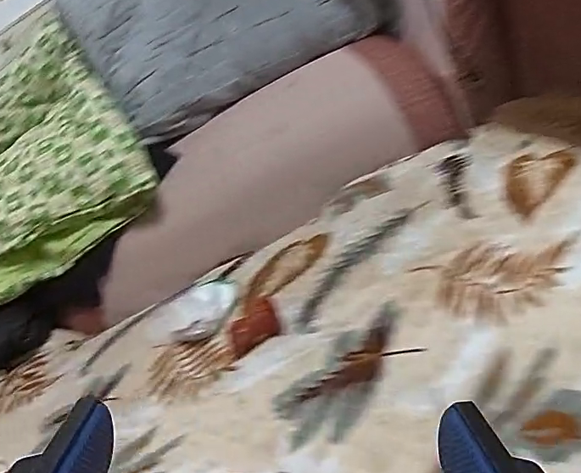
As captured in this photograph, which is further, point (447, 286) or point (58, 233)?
point (58, 233)

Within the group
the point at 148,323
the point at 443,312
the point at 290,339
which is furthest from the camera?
the point at 148,323

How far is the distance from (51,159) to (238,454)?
626 mm

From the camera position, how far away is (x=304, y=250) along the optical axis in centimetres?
73.8

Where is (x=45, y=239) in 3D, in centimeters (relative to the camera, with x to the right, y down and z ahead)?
(-41.4, 0.0, 81.5)

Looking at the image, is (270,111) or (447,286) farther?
(270,111)

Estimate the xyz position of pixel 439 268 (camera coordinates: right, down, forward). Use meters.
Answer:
(0.159, 0.033, 0.538)

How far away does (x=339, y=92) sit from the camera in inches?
34.40

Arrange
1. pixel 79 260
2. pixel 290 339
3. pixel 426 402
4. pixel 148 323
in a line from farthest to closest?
pixel 79 260, pixel 148 323, pixel 290 339, pixel 426 402

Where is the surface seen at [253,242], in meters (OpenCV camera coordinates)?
(-0.062, 0.010, 0.862)

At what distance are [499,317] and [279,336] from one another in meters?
0.250

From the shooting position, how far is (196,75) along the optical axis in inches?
34.95

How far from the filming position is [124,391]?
2.005 ft

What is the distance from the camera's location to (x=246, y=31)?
35.54 inches

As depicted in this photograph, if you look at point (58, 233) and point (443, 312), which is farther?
point (58, 233)

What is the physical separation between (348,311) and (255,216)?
1.106 ft

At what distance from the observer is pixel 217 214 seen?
0.849m

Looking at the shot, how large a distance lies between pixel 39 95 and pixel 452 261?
84.3 cm

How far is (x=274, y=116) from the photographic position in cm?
88.2

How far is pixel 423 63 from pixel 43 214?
0.711 meters

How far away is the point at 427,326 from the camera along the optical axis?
473mm

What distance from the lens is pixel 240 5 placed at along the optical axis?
891mm

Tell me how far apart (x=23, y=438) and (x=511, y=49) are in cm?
102.0
